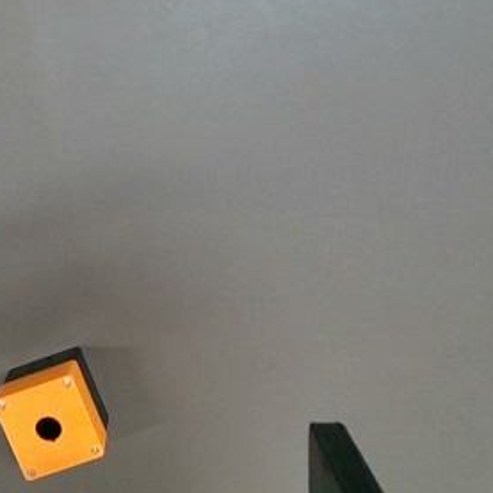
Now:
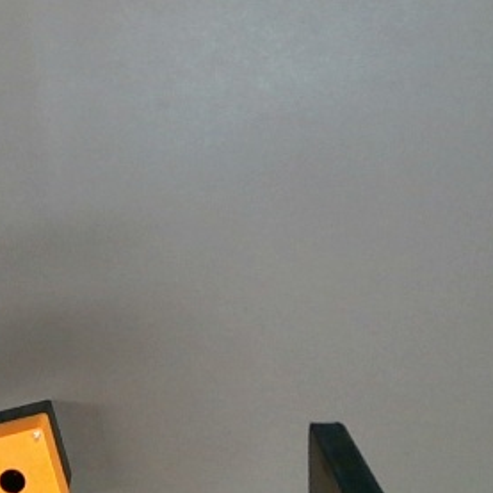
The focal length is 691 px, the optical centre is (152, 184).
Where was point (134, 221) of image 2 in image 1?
[144, 160]
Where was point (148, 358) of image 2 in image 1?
[172, 297]
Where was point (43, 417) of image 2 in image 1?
[73, 364]
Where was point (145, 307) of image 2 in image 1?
[164, 245]
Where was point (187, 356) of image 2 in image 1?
[212, 291]
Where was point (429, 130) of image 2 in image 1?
[444, 34]
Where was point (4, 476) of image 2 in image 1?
[40, 424]
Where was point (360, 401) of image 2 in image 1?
[392, 320]
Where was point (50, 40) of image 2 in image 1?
out of view
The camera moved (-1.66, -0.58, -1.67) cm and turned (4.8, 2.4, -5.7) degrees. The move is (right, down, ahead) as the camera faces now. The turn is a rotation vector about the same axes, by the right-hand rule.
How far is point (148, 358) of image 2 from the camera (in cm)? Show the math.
Same point in image 1: (172, 297)
Lens distortion: small
Without the rotation = (172, 297) rotated by (-4.8, -2.4, 5.7) degrees = (129, 357)
Disparity in x = 129 - 148 = -19 px
Pixels from centre = 129 - 152 = -23 px
Depth = (focal length · move right - pixels from centre · move ahead) / disparity = (691 · (-1.66) - (-23) · (-1.67)) / (-19) = (-1147.06 - 38.41) / (-19) = -1185.47 / (-19) = 62.4 cm
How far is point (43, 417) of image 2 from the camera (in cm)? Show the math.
Same point in image 1: (73, 364)
Lens distortion: small
Without the rotation = (73, 364) rotated by (-4.8, -2.4, 5.7) degrees = (20, 418)
Disparity in x = 20 - 43 = -23 px
Pixels from centre = 20 - 152 = -132 px
Depth = (focal length · move right - pixels from centre · move ahead) / disparity = (691 · (-1.66) - (-132) · (-1.67)) / (-23) = (-1147.06 - 220.44) / (-23) = -1367.5 / (-23) = 59.5 cm
